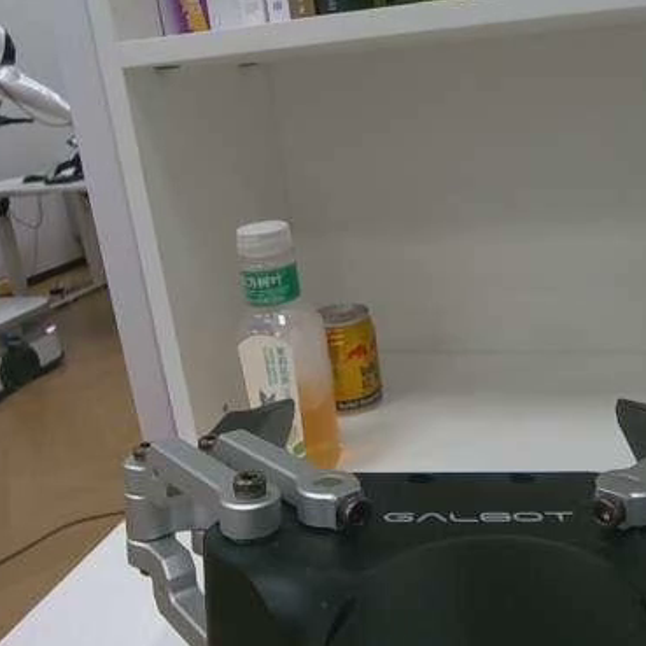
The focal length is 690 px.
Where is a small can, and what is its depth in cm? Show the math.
Location: (354, 354)
Edges: (344, 304), (362, 406)
Span in pixels = sqrt((362 - 344)**2 + (406 - 304)**2) = 104 px
Actual span ~ 9.5 cm
Depth = focal length * actual span / span in pixels = 690 * 9.5 / 104 = 63.0 cm
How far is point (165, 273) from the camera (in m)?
0.541
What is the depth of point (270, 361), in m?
0.503
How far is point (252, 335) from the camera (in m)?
0.505
